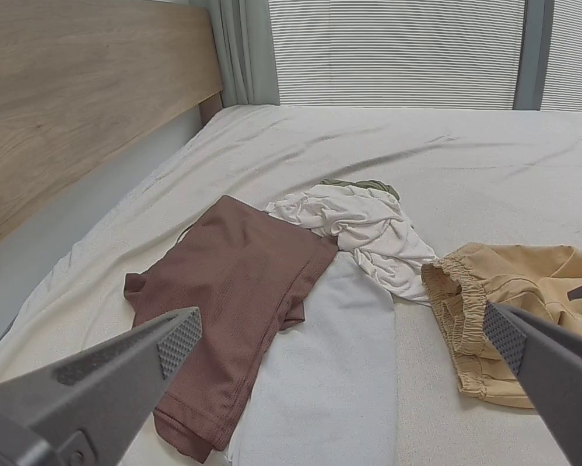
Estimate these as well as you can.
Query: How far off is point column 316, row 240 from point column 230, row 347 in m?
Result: 0.227
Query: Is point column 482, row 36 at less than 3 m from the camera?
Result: yes
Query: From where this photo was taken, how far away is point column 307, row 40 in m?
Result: 1.244
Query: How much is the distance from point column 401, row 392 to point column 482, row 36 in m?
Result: 1.609
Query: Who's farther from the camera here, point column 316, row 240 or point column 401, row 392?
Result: point column 316, row 240
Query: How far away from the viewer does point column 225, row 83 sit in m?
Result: 1.289
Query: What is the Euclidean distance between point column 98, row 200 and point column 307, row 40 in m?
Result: 1.139
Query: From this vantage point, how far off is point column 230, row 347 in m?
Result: 0.338
